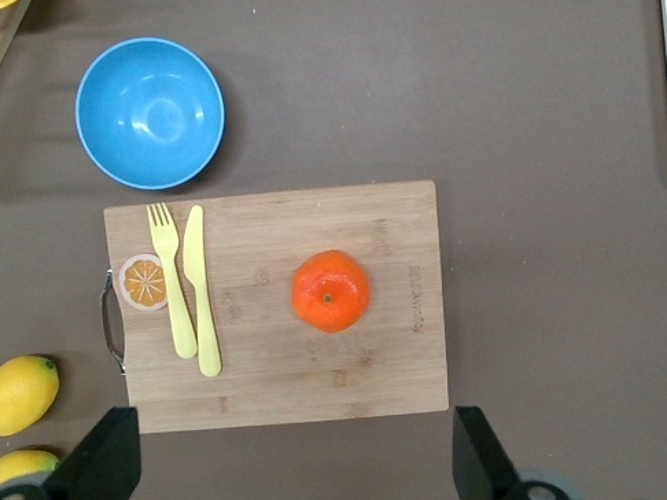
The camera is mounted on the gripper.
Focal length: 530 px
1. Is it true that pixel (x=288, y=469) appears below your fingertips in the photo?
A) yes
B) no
A
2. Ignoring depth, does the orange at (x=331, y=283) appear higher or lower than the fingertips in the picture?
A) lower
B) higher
B
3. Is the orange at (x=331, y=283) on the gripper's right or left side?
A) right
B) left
A
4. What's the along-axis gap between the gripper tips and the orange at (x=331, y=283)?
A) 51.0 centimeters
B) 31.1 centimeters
B
